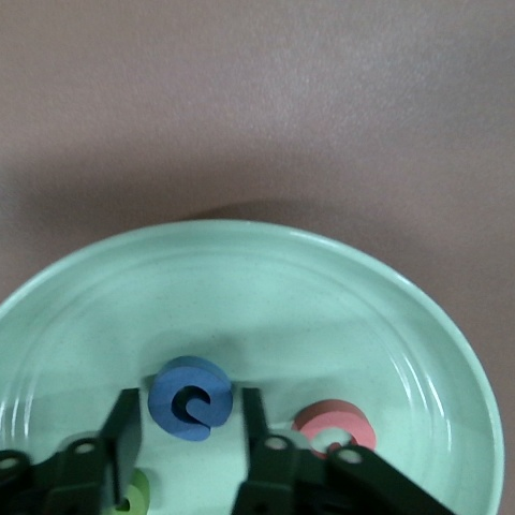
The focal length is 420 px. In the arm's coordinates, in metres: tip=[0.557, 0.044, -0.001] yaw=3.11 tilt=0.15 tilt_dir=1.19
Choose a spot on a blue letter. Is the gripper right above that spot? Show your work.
Blue letter: pixel (190, 400)
Going straight down, the gripper lands at: (189, 410)
Gap right in the picture ≈ 0.002 m
Gap up in the picture ≈ 0.011 m
Picture right, in the arm's axes = (cos(yaw), sin(yaw)) = (cos(3.11), sin(3.11)) = (-1.000, 0.032)
Picture up, in the arm's axes = (-sin(yaw), cos(yaw)) = (-0.032, -1.000)
Move = gap right × picture right + gap up × picture up = 0.002 × (-1.000, 0.032) + 0.011 × (-0.032, -1.000) = (-0.002, -0.011) m
Target = tip + move = (0.557, 0.044) + (-0.002, -0.011) = (0.555, 0.033) m
Length of the move = √((-0.002)² + (-0.011)²) = 0.011 m
Lined up (within 0.02 m)? 0.011 < 0.02, so yes
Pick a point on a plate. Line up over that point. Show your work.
Plate: pixel (225, 289)
Going straight down, the gripper lands at: (189, 410)
Gap right in the picture ≈ 0.014 m
Gap up in the picture ≈ 0.050 m
Picture right, in the arm's axes = (cos(yaw), sin(yaw)) = (cos(3.11), sin(3.11)) = (-1.000, 0.032)
Picture up, in the arm's axes = (-sin(yaw), cos(yaw)) = (-0.032, -1.000)
Move = gap right × picture right + gap up × picture up = 0.014 × (-1.000, 0.032) + 0.050 × (-0.032, -1.000) = (-0.016, -0.050) m
Target = tip + move = (0.557, 0.044) + (-0.016, -0.050) = (0.541, -0.006) m
Length of the move = √((-0.016)² + (-0.050)²) = 0.052 m
Lined up before the move (within 0.02 m)? 0.052 ≥ 0.02, so no
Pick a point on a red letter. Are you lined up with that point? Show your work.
Red letter: pixel (332, 423)
Going straight down, the gripper lands at: (189, 410)
Gap right in the picture ≈ 0.055 m
Gap up in the picture ≈ -0.001 m
Picture right, in the arm's axes = (cos(yaw), sin(yaw)) = (cos(3.11), sin(3.11)) = (-1.000, 0.032)
Picture up, in the arm's axes = (-sin(yaw), cos(yaw)) = (-0.032, -1.000)
Move = gap right × picture right + gap up × picture up = 0.055 × (-1.000, 0.032) + (-0.001) × (-0.032, -1.000) = (-0.055, 0.003) m
Target = tip + move = (0.557, 0.044) + (-0.055, 0.003) = (0.502, 0.047) m
Length of the move = √((-0.055)² + 0.003²) = 0.055 m
Lined up (within 0.02 m)? 0.055 ≥ 0.02, so no
